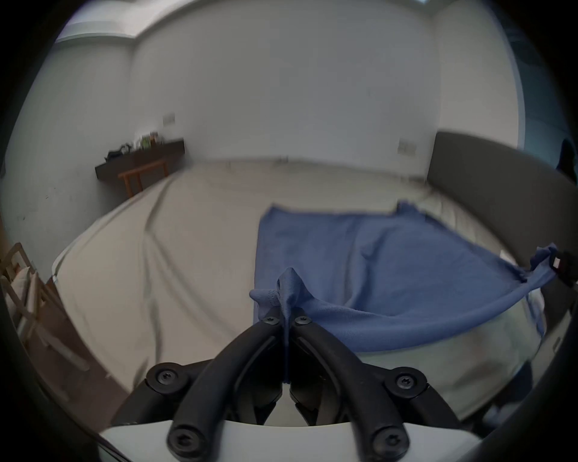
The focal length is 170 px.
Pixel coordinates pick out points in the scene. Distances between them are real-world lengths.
Distance from the spot at (414,171) to the spot at (380,168)? No need to be exact. Reply in plain English.
The distance from the spot at (380,168) to the spot at (414,171) is 34 centimetres.
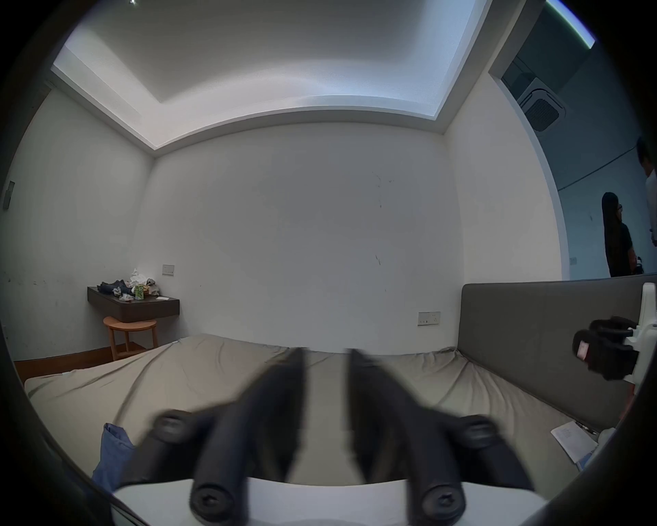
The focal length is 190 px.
Distance from the spot at (320,391) to the spot at (285,124)? No need to be exact. Reply in plain English.
The distance from the spot at (285,124) to the spot at (320,391) is 201 centimetres.
